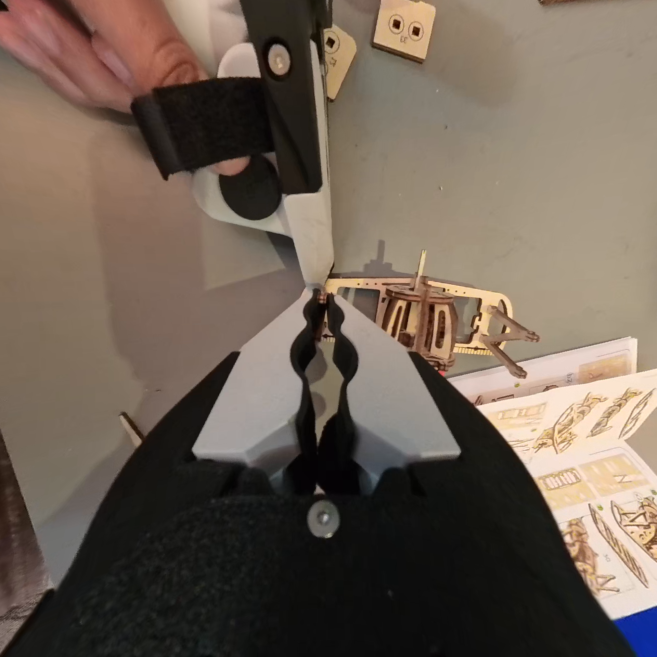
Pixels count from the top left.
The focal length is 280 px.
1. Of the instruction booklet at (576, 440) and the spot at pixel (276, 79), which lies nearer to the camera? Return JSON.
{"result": "spot at pixel (276, 79)"}
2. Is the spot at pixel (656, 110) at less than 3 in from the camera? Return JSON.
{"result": false}
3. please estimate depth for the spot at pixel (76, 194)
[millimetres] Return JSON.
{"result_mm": 143}
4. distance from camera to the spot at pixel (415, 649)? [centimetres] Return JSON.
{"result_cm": 3.7}
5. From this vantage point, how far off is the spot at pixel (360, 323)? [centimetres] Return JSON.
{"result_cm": 11.1}
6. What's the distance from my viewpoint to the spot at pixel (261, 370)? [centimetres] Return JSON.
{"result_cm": 8.8}
